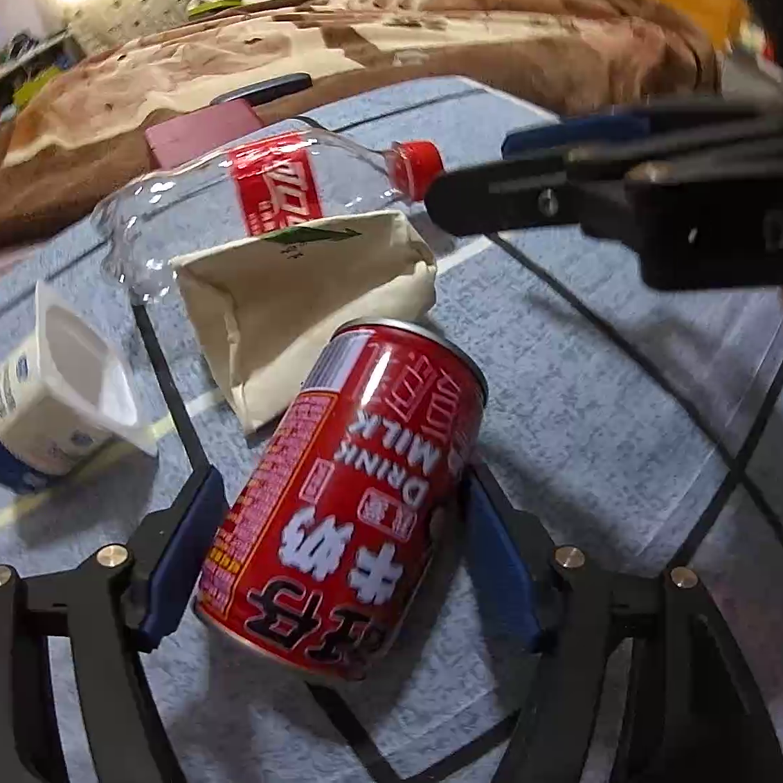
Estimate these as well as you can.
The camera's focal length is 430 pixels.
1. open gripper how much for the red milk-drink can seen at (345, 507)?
That'd be about 48 mm.
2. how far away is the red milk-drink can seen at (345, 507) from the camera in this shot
It's roughly 87 mm from the lens.
